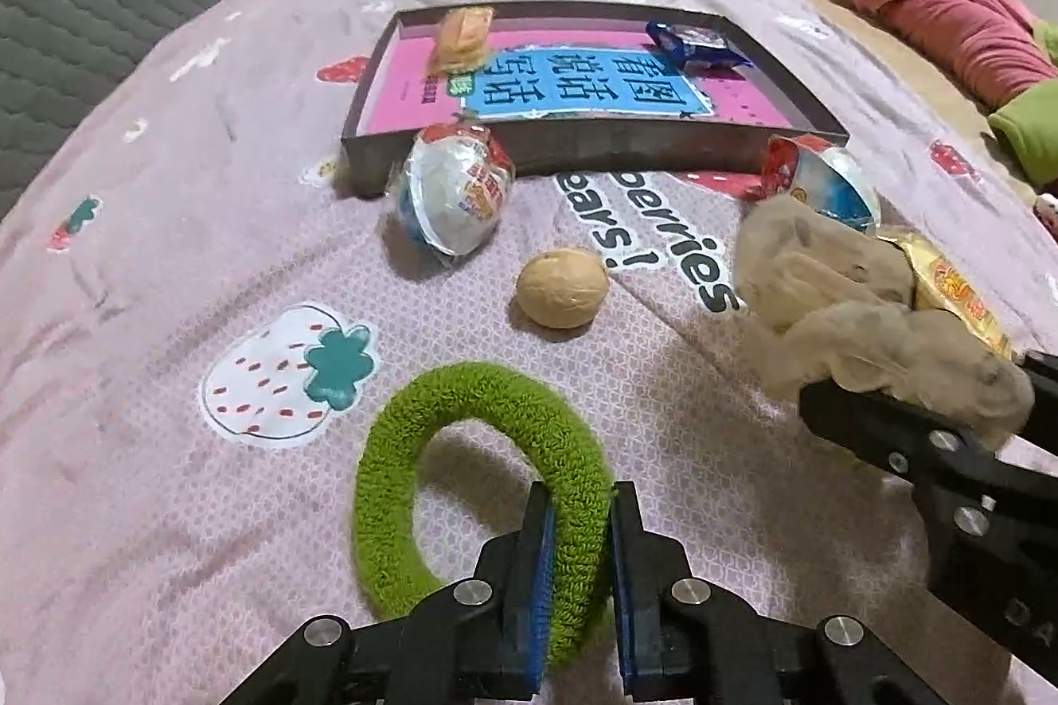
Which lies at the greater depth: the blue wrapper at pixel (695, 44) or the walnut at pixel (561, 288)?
the blue wrapper
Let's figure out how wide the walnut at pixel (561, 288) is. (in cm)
3.4 centimetres
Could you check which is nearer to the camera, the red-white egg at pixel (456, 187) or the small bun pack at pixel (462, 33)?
the red-white egg
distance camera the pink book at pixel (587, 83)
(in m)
0.305 metres
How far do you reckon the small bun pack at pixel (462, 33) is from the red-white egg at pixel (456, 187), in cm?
21.6 centimetres
